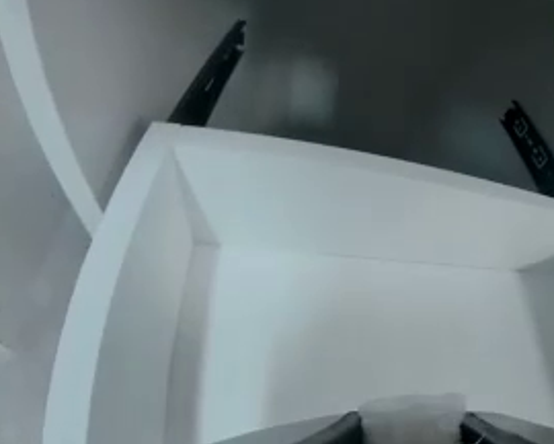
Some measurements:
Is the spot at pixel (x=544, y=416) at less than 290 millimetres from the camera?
yes
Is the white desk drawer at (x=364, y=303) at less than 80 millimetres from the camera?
no
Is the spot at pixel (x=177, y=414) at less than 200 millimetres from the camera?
yes
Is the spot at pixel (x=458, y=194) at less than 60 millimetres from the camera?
no
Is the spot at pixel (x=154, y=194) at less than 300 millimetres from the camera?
yes
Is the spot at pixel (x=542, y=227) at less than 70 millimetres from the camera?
no
